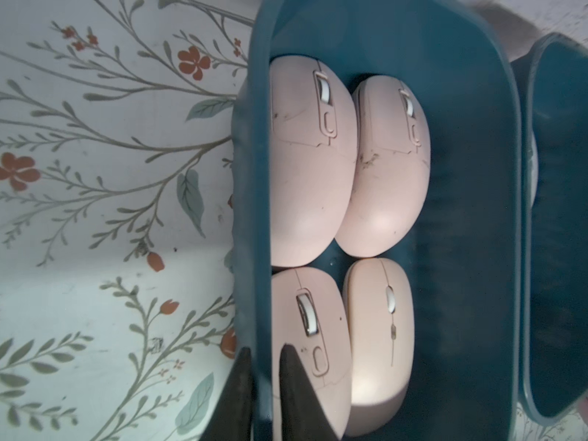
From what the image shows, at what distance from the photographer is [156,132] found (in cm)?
12.0

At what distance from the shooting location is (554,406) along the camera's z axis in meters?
0.192

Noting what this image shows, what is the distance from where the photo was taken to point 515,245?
0.154 metres

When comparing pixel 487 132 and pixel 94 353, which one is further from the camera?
pixel 487 132

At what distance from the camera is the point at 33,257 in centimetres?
9.7

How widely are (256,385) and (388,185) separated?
0.372 feet

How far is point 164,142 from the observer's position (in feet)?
0.398

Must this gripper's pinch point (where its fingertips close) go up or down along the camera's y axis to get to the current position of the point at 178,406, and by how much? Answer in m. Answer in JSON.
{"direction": "down", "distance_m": 0.043}

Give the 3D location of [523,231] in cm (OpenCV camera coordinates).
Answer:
(13.2, 0.6, 15.6)

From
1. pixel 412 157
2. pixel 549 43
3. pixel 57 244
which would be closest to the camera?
pixel 57 244

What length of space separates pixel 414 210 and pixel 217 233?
0.379 ft

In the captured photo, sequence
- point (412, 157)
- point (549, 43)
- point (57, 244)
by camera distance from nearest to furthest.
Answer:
point (57, 244) < point (412, 157) < point (549, 43)

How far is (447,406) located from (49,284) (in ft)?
0.781

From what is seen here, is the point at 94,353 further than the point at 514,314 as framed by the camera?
No

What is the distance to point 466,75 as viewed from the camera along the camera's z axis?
0.155 m

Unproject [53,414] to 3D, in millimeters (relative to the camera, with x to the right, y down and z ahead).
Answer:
(-108, 82, 101)

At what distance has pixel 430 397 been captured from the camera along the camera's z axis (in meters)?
0.178

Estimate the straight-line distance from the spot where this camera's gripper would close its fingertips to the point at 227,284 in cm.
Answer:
5.4

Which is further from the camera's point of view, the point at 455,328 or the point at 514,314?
the point at 455,328

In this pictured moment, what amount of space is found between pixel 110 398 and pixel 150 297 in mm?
48

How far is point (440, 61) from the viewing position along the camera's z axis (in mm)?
150

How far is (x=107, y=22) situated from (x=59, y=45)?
0.079 feet

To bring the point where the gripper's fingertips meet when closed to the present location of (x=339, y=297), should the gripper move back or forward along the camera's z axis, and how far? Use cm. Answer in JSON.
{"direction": "forward", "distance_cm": 4.5}

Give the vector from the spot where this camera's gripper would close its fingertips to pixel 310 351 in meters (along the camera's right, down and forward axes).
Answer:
(0.016, 0.009, 0.023)

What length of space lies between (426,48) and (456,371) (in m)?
0.188

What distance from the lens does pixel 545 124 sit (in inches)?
10.03

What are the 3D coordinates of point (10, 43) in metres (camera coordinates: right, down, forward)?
(-0.120, -0.071, 0.092)
